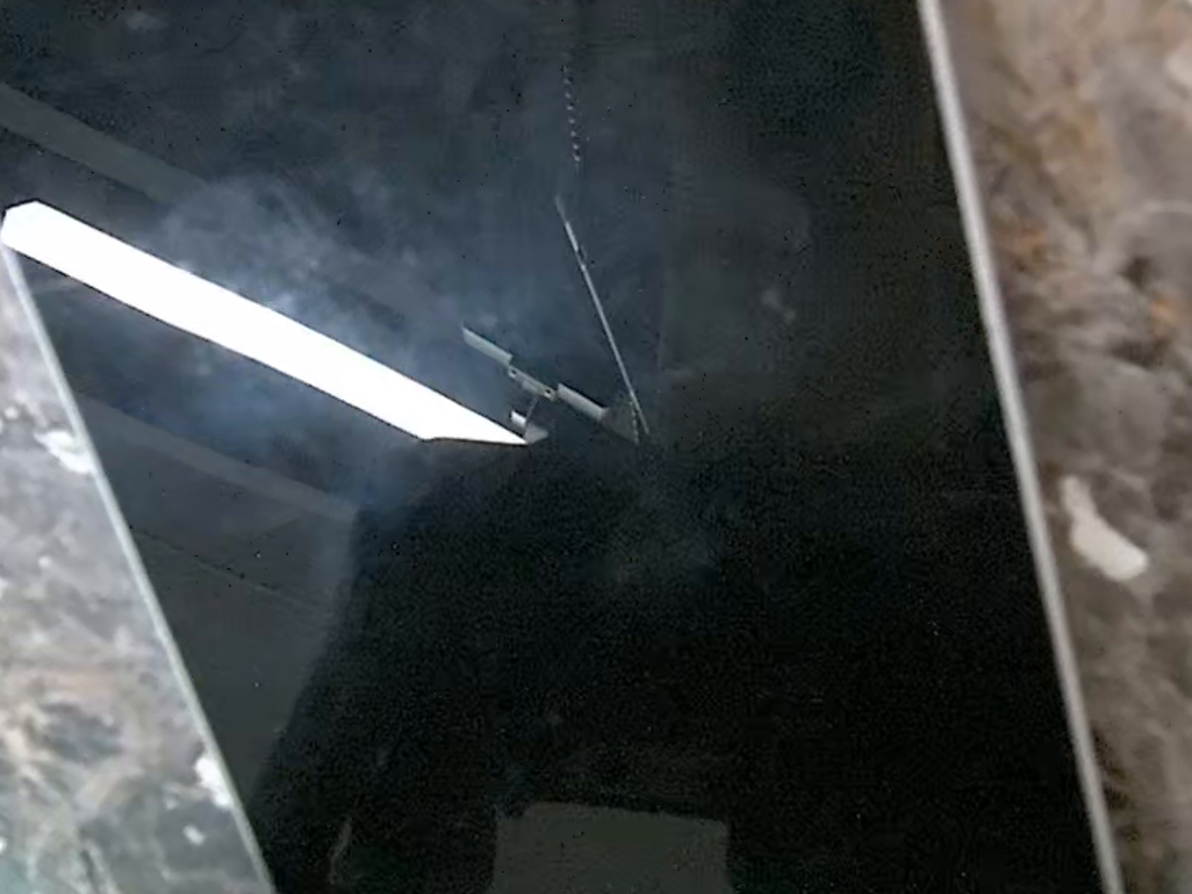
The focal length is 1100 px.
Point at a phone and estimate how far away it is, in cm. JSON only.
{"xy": [469, 143], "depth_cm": 8.6}
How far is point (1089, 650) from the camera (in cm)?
9.4
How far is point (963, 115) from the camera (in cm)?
8.5
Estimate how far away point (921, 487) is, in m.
0.090
